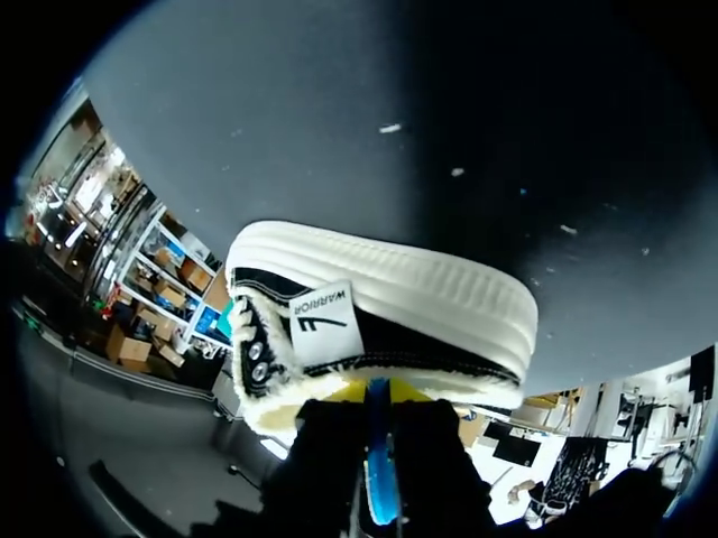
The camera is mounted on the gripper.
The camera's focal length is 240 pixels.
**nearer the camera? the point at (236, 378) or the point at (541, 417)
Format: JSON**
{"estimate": "point at (236, 378)"}

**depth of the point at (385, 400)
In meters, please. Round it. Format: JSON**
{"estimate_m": 0.08}

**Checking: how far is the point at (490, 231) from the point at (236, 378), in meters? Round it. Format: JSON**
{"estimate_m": 0.14}

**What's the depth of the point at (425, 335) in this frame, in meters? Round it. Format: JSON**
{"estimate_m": 0.09}

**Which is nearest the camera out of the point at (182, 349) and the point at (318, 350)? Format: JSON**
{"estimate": "point at (318, 350)"}

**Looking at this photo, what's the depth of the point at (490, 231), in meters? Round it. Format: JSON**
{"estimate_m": 0.07}

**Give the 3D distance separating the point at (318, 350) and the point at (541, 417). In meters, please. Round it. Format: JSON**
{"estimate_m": 3.47}

